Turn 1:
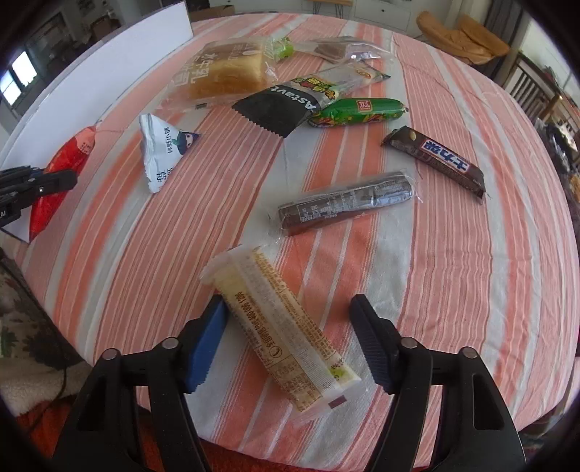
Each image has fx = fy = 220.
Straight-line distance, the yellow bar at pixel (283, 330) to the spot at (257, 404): 0.052 m.
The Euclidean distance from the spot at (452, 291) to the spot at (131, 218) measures 0.242 m.
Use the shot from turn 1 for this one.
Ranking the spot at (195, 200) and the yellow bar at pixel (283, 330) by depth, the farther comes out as the spot at (195, 200).
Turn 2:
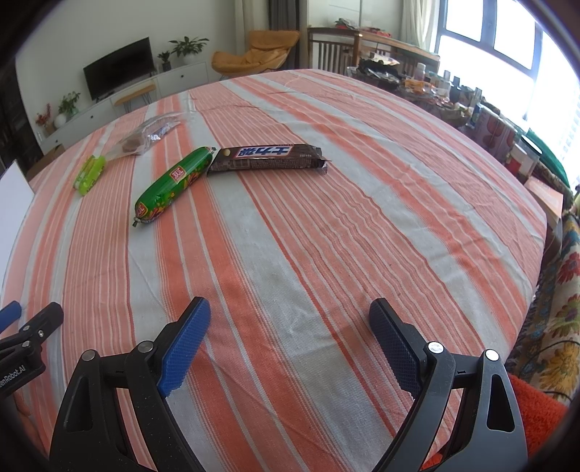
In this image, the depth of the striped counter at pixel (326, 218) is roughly 0.158 m.
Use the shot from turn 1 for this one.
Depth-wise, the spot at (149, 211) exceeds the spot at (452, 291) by 0.026 m.
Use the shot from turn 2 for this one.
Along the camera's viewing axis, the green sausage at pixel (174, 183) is 0.164 m out.
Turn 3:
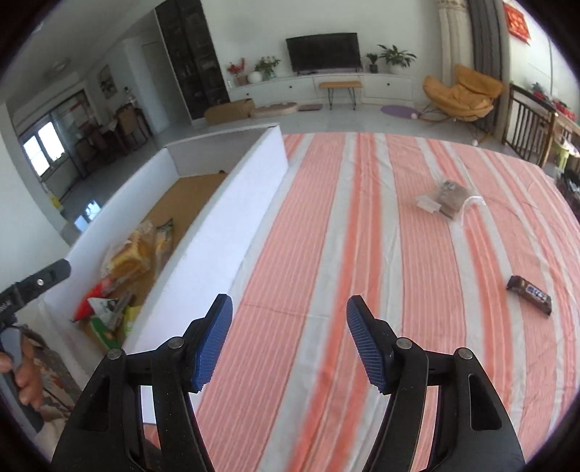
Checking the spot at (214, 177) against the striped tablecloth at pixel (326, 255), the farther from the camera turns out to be the spot at (214, 177).
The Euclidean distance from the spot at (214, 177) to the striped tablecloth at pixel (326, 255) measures 0.326 m.
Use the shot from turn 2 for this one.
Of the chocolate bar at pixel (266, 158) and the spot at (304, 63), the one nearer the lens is the chocolate bar at pixel (266, 158).
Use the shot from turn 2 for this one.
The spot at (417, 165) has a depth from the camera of 0.206 m.
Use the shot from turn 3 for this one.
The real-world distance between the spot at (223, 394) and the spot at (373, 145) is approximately 0.538 m.
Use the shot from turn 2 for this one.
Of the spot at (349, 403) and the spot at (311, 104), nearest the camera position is the spot at (349, 403).
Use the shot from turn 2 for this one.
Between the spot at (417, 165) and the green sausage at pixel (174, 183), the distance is 0.242 m.
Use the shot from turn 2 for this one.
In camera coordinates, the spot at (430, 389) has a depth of 0.045 m.
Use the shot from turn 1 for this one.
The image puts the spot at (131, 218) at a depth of 0.144 m.
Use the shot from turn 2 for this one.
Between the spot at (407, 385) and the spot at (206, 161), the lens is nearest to the spot at (407, 385).
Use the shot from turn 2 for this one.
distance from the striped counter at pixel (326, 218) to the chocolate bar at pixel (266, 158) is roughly 0.073 m
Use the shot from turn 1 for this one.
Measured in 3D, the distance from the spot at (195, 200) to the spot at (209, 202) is 0.011 m.
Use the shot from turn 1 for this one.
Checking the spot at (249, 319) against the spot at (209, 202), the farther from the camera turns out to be the spot at (209, 202).
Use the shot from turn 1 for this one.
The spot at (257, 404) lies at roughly 0.102 m from the camera.
